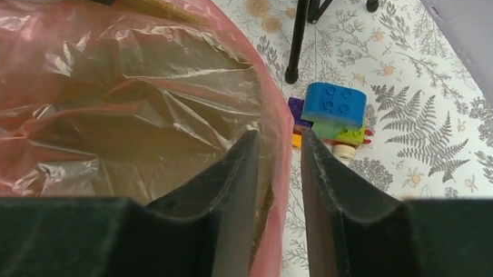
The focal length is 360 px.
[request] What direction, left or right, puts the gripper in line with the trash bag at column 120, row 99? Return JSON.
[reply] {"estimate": "left"}
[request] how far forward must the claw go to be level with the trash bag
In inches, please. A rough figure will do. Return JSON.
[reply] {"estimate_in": 1}
